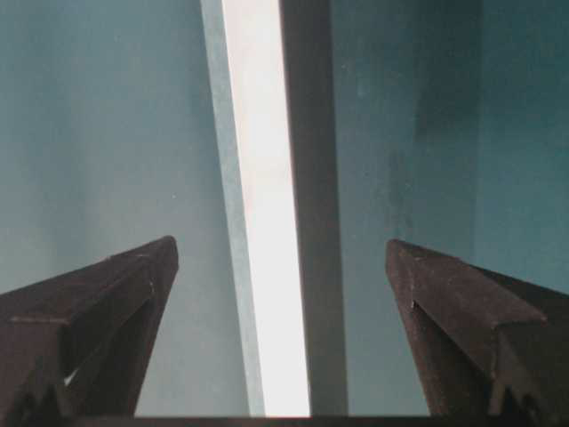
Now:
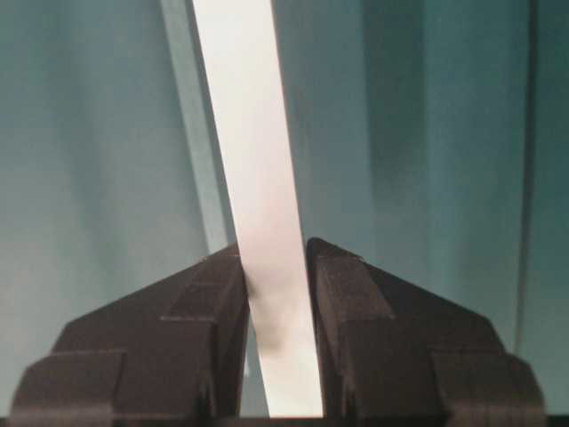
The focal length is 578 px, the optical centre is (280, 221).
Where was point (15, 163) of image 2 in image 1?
out of view
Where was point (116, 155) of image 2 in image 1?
[122, 238]
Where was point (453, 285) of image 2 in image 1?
out of view
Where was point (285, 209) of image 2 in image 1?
moved
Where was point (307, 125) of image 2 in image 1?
[407, 210]
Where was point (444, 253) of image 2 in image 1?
out of view
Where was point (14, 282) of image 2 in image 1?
out of view
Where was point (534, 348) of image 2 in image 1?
out of view
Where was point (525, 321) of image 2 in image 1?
out of view
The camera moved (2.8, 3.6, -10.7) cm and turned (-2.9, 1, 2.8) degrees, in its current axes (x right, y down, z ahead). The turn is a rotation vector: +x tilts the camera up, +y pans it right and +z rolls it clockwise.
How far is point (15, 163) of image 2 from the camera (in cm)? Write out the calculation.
Match in image 1: out of view, so can't triangulate
Depth ≈ 32.9 cm
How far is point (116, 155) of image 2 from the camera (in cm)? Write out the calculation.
Match in image 1: (122, 238)
Lens distortion: small
With the camera's turn undone = (122, 238) rotated by (2.9, -1, -2.8) degrees = (112, 217)
Parallax in y = 217 - 155 = 62 px
Pixels from centre = 217 - 221 = -4 px
Depth = (focal length · move down - pixels from centre · move ahead) / parallax = (578 · 3.6 - (-4) · (-10.7)) / 62 = (2080.8 - 42.8) / 62 = 2038 / 62 = 32.9 cm
